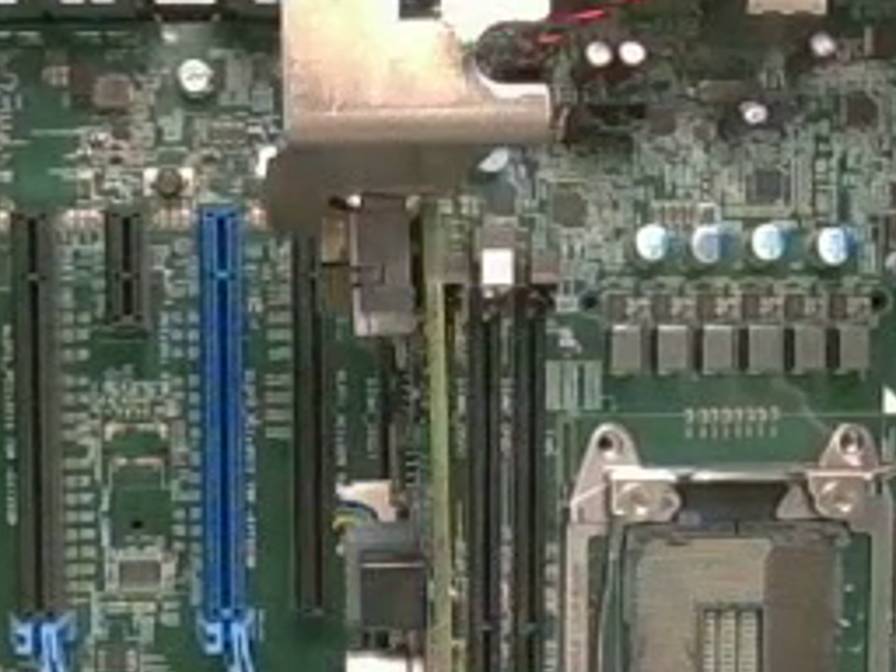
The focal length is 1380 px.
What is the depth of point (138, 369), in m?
0.308
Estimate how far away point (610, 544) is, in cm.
31.2
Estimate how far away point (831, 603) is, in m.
0.315
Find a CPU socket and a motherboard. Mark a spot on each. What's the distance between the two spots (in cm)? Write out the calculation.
CPU socket: pixel (726, 589), depth ≈ 31.3 cm
Motherboard: pixel (103, 474), depth ≈ 30.9 cm
Difference in the image plane ≈ 14.3 cm
Depth difference = 31.3 - 30.9 = 0.4 cm
Distance = √(difference in the image plane² + depth difference²) = √(14.3² + 0.4²) = 14.3 cm
